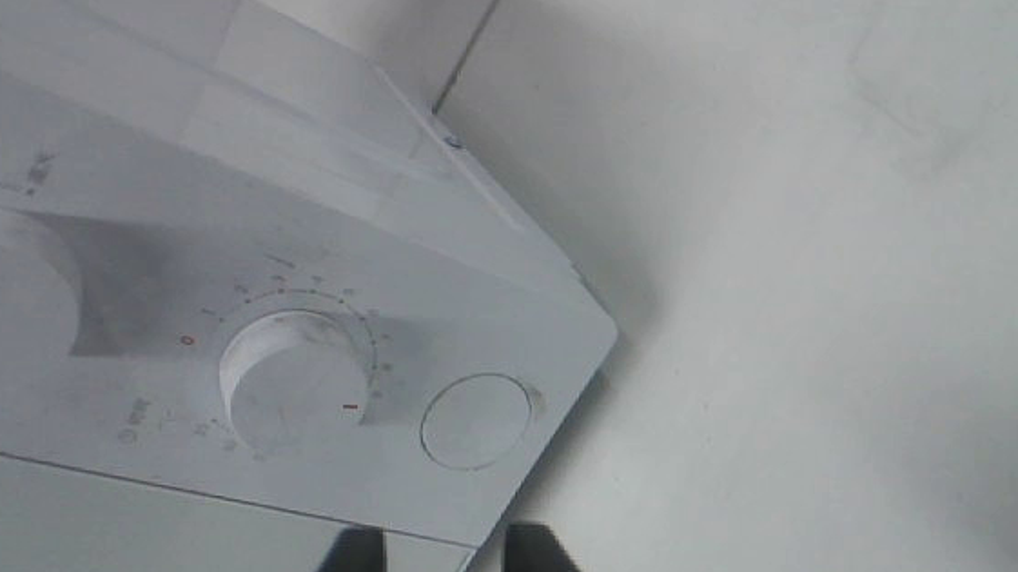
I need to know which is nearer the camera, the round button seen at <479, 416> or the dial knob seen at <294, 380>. The dial knob
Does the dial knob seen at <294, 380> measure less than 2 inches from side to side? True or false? True
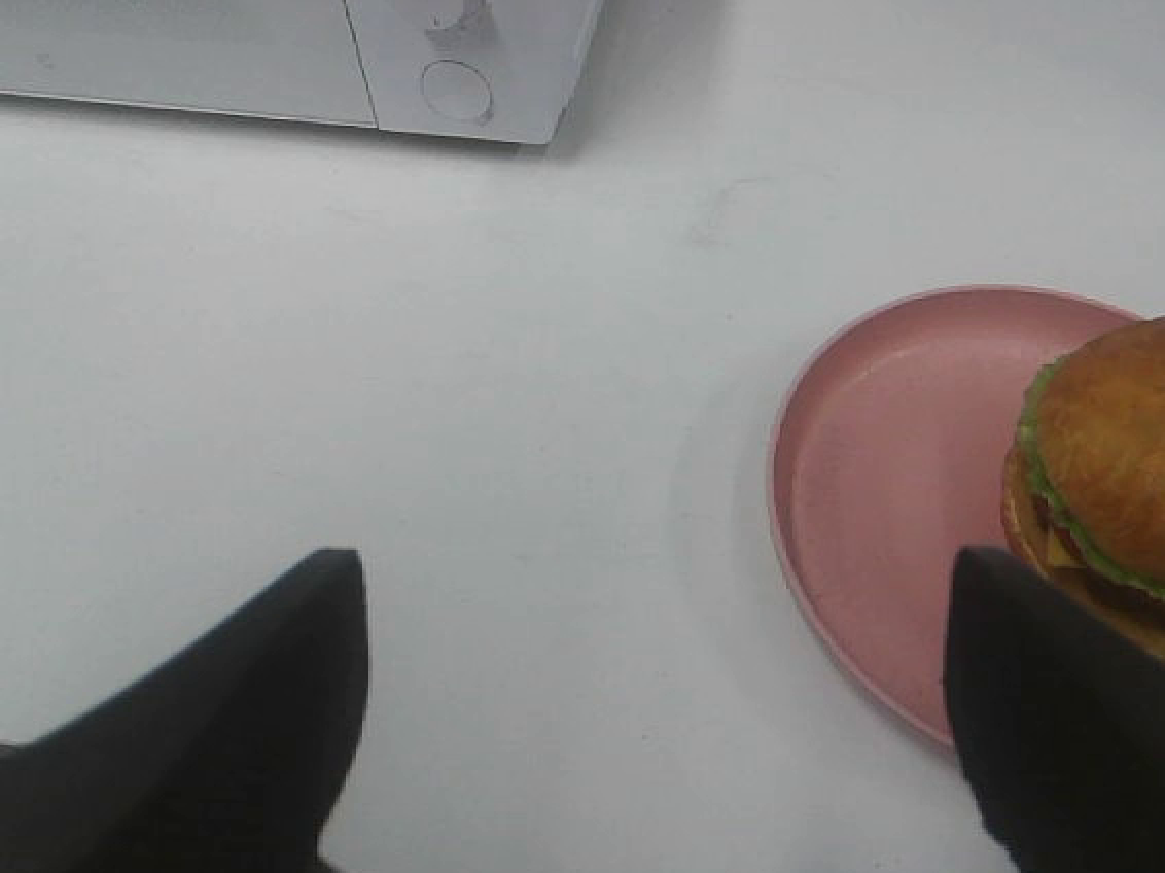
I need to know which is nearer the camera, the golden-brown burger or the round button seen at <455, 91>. The golden-brown burger
